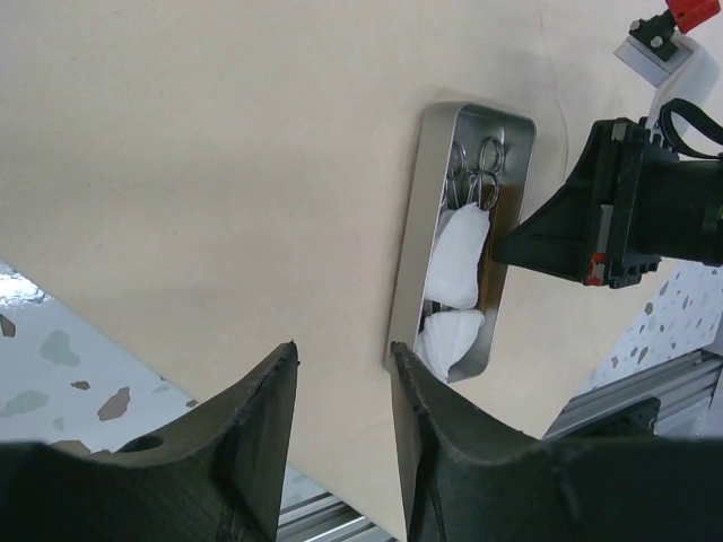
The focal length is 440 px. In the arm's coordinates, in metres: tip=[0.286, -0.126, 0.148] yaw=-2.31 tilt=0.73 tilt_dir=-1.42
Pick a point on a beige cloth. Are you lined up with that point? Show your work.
Beige cloth: pixel (207, 157)
Spot straight below the gripper: (239, 256)
Offset right in the image ≈ -0.014 m
Offset up in the image ≈ 0.057 m
Image right, in the arm's axes = (cos(yaw), sin(yaw)) = (cos(-2.31), sin(-2.31)) = (-0.674, -0.739)
Image up, in the arm's axes = (-sin(yaw), cos(yaw)) = (0.739, -0.674)
Move = offset right × image right + offset up × image up = -0.014 × (-0.674, -0.739) + 0.057 × (0.739, -0.674) = (0.052, -0.028) m
Target = tip + move = (0.286, -0.126) + (0.052, -0.028) = (0.338, -0.154) m
Length of the move = √(0.052² + (-0.028)²) = 0.059 m
Lined up (within 0.02 m)? 0.059 ≥ 0.02, so no
